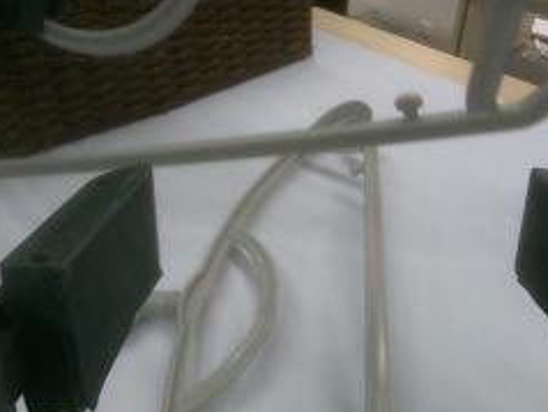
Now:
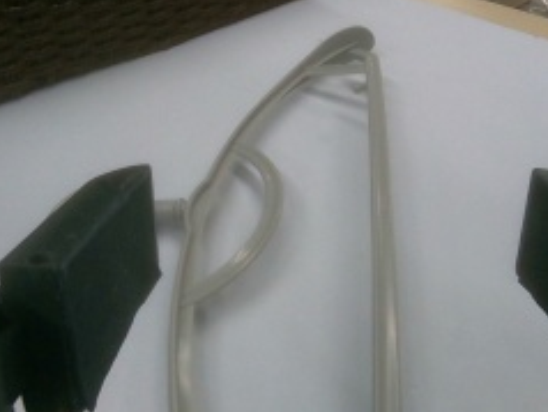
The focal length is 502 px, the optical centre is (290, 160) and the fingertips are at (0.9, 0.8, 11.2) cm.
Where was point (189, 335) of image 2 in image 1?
out of view
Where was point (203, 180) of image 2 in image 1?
[198, 270]
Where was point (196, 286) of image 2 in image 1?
[188, 393]
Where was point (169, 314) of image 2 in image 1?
out of view
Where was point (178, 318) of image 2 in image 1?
out of view
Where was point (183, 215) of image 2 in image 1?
[176, 309]
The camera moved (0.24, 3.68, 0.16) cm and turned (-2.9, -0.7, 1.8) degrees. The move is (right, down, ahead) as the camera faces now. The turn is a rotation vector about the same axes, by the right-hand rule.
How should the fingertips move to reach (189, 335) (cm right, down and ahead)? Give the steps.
In image 1: out of view, so can't triangulate
Depth ≈ 21.4 cm
Right of the camera = (x − centre x) × depth / focal length = (189 − 290) × 21.4 / 502 = -4.3 cm
Down from the camera = (y − centre y) × depth / focal length = (335 − 160) × 21.4 / 502 = 7.5 cm
Offset = (right, down, depth) − fingertips = (-4.3, 7.5, 21.4) − (0.9, 0.8, 11.2) = (-5.2, 6.7, 10.2) cm
If I closed now, would that point be between the fingertips? no
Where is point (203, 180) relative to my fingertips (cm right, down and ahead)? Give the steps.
In image 1: (198, 270)
Lens distortion: small
Without the rotation = (198, 270) rotated by (2.9, 0.7, -1.8) degrees = (208, 246)
Disparity in y = 246 − 180 = 66 px
Pixels from centre = 246 − 160 = 86 px
Depth = (focal length × move down − pixels from centre × move ahead) / disparity = (502 × 3.68 − 86 × 0.16) / 66 = (1847.36 − 13.76) / 66 = 1833.6 / 66 = 27.8 cm
Right of the camera = (x − centre x) × depth / focal length = (203 − 290) × 27.8 / 502 = -4.8 cm
Down from the camera = (y − centre y) × depth / focal length = (180 − 160) × 27.8 / 502 = 1.1 cm
Offset = (right, down, depth) − fingertips = (-4.8, 1.1, 27.8) − (0.9, 0.8, 11.2) = (-5.7, 0.3, 16.6) cm
If I closed now, would that point be between the fingertips? no
